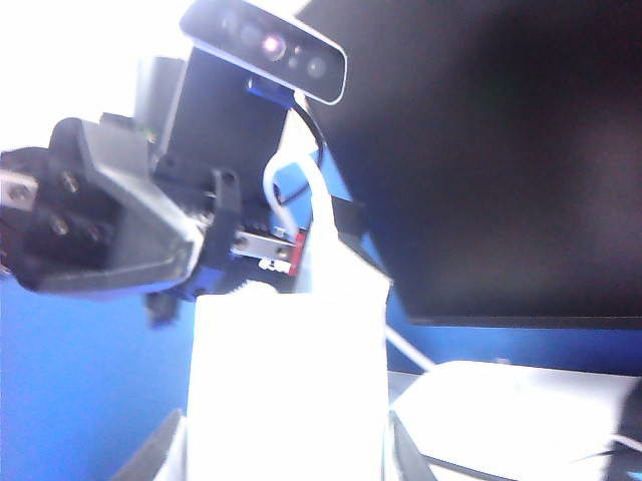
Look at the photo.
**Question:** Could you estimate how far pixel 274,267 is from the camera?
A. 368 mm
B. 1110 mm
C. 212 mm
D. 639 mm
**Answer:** C. 212 mm

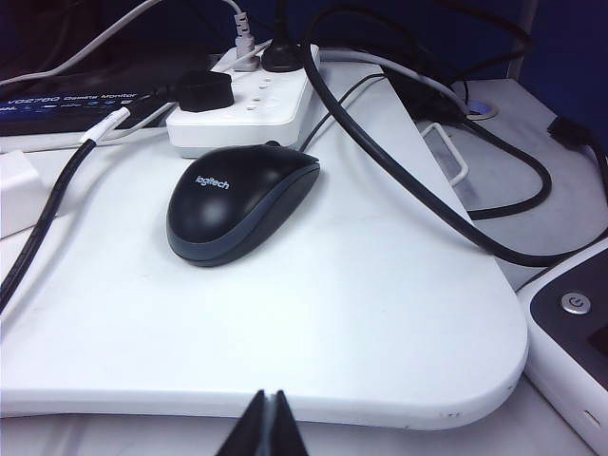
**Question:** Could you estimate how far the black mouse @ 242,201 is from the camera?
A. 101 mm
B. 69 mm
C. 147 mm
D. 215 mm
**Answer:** D. 215 mm

